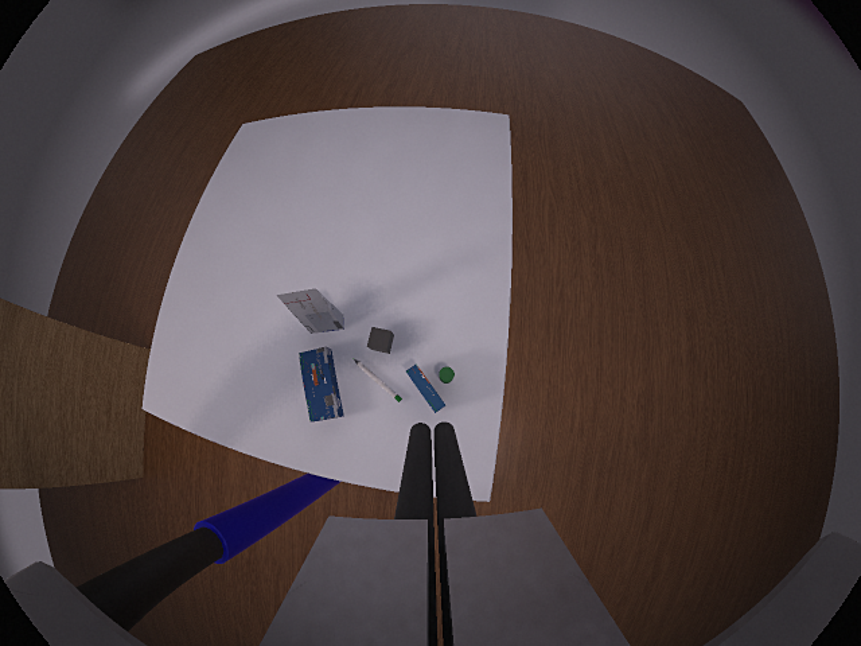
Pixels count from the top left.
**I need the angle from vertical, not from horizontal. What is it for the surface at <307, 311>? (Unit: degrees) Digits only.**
12

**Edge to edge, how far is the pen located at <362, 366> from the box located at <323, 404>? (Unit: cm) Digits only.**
3

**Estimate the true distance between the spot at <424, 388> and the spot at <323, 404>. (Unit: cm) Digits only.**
15

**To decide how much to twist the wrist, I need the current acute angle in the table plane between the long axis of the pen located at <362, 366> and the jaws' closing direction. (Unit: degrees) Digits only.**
42

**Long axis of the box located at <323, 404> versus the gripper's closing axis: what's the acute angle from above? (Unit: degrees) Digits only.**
79

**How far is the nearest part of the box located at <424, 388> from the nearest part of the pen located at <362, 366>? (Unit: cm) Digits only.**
3

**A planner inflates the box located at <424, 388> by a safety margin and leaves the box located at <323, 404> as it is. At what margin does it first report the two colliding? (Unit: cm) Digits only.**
11

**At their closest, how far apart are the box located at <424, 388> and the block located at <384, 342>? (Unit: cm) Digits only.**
4

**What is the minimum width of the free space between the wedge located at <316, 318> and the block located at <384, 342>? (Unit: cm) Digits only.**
5

